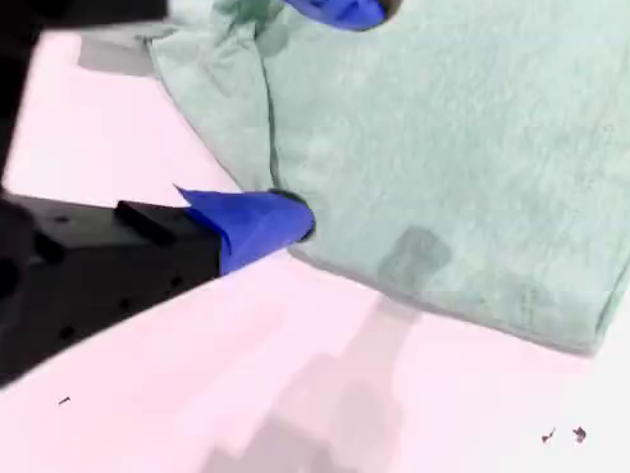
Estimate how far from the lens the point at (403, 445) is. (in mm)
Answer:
129 millimeters
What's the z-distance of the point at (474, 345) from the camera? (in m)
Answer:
0.128 meters
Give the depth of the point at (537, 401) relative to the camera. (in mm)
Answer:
115 millimeters
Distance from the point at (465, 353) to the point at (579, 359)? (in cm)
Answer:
2.7 centimeters
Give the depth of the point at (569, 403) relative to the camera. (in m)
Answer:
0.111 meters
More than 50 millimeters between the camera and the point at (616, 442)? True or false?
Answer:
True
